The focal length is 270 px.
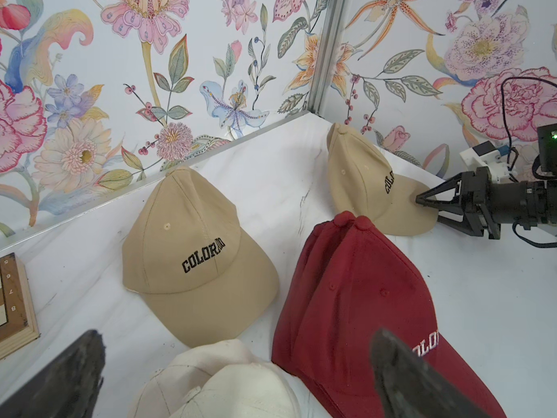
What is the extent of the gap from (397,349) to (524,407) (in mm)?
394

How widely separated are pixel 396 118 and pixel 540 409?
569 mm

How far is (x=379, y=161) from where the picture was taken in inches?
20.56

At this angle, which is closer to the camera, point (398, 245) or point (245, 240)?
point (245, 240)

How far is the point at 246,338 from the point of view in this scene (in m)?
0.348

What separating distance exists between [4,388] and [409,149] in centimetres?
85.8

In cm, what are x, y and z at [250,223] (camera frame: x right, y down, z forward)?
(-5.2, 2.3, 47.4)

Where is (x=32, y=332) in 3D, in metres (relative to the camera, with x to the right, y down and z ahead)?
(-0.287, 0.136, 0.285)

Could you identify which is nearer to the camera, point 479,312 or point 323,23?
point 479,312

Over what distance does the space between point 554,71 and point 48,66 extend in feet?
2.699

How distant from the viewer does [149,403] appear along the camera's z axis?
207mm

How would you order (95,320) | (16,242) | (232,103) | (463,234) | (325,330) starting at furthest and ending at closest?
(232,103) → (463,234) → (16,242) → (95,320) → (325,330)

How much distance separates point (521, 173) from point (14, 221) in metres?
0.954

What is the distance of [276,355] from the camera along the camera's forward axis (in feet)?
1.074

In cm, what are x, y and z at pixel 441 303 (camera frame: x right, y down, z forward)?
(22.6, 12.3, 43.4)

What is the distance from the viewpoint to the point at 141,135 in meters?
0.489

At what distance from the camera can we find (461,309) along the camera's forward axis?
1.419ft

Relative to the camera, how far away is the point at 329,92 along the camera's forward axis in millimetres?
832

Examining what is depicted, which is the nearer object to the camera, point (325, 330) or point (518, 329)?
point (325, 330)

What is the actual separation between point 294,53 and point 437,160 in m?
0.434

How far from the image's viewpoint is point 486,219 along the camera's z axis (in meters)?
0.451

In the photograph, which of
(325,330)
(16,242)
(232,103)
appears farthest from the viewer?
(232,103)

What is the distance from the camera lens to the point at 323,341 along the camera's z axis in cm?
28.5
